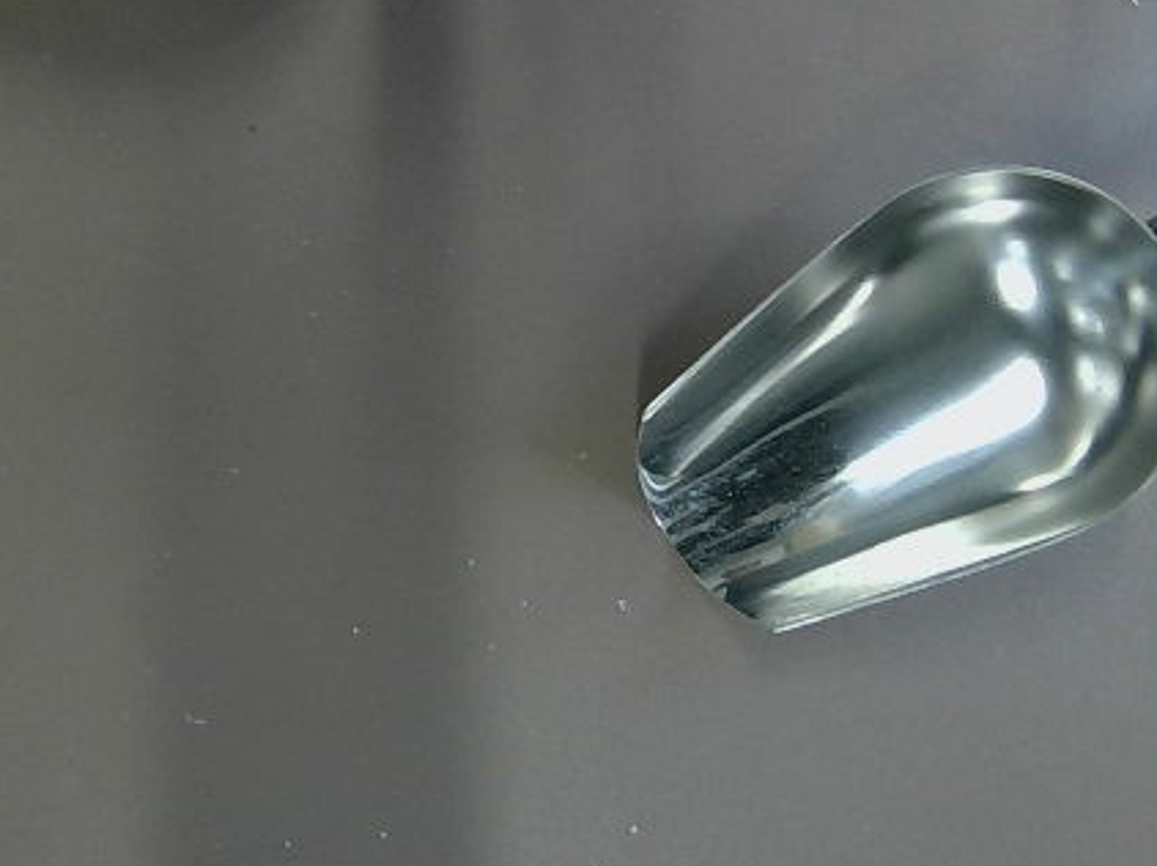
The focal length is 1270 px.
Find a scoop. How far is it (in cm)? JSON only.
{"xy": [974, 374], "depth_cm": 33.3}
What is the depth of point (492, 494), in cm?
35.7
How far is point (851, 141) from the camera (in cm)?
36.0
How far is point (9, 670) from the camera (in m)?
0.355
